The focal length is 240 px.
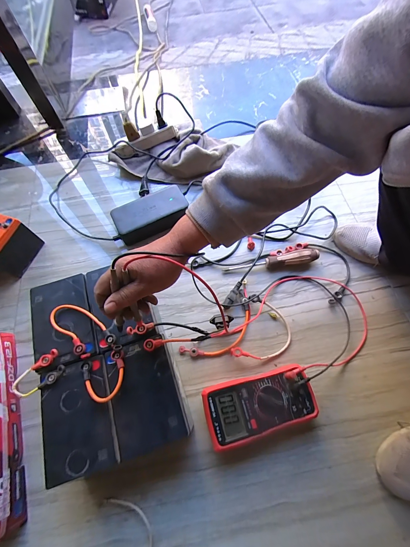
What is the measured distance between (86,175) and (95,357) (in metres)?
0.50

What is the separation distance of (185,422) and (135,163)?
619mm

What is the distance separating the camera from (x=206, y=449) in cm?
40.9

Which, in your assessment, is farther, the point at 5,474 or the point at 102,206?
the point at 102,206

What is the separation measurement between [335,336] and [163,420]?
353 mm

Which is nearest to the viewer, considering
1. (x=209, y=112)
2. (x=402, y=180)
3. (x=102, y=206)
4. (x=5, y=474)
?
(x=402, y=180)

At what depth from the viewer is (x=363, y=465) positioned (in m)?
0.39

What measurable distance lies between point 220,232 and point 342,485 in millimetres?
435

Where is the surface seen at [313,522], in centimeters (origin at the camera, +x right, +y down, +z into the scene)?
(16.2, 37.3, 36.5)

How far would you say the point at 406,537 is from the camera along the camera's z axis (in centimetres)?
35.3

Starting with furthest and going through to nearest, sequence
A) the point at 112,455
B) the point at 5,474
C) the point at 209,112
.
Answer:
the point at 209,112 > the point at 5,474 > the point at 112,455

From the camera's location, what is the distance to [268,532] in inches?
14.21

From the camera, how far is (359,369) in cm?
45.0

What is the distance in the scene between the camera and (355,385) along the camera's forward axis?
43.9cm

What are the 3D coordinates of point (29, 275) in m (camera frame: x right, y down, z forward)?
(-0.387, 0.005, 0.536)

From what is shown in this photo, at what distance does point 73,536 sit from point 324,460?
40.2 cm

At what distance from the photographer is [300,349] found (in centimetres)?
46.7

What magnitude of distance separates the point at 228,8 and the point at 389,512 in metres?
2.24

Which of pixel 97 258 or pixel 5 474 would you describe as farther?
pixel 97 258

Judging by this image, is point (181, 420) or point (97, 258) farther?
point (97, 258)

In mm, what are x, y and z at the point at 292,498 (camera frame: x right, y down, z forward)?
(136, 348, 376)

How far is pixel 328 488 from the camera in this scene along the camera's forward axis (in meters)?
0.38

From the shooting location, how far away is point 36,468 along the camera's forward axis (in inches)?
15.99
